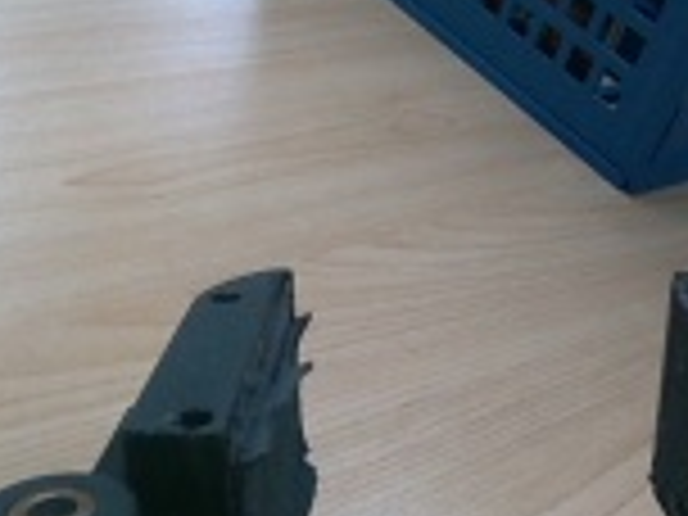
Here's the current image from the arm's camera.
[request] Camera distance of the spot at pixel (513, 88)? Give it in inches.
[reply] 16.3
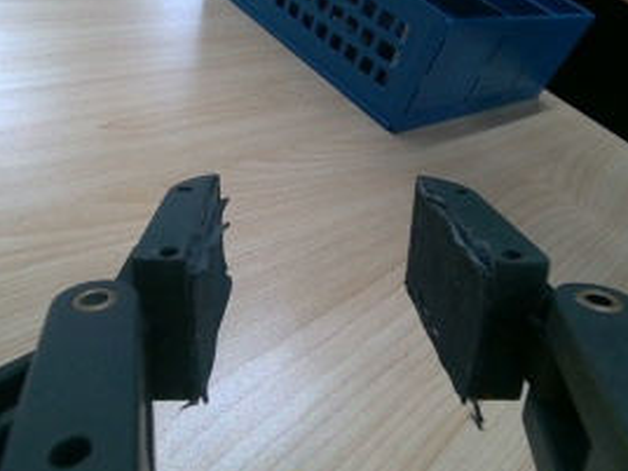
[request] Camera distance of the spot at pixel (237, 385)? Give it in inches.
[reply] 7.8
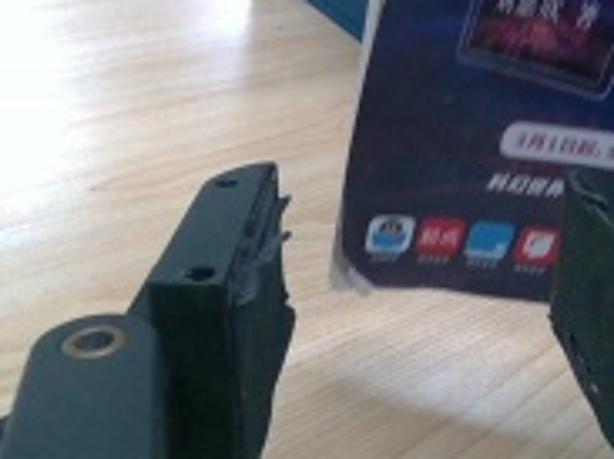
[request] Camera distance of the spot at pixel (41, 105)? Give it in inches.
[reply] 13.3
